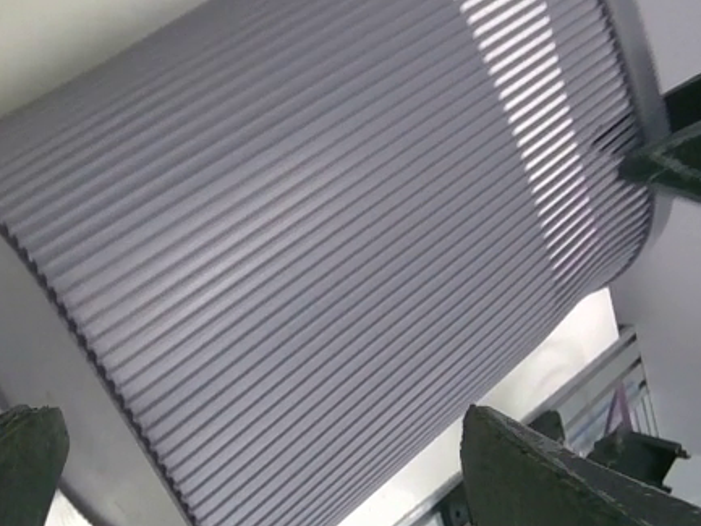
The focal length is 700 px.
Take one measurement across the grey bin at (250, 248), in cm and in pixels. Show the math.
Physical span ≈ 19.1 cm
Edges: (202, 4), (444, 427)
Span in the image = √((444 − 202)² + (427 − 4)²) = 487 px
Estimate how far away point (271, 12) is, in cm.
24.8
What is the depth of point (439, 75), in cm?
26.3
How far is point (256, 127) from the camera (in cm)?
22.8
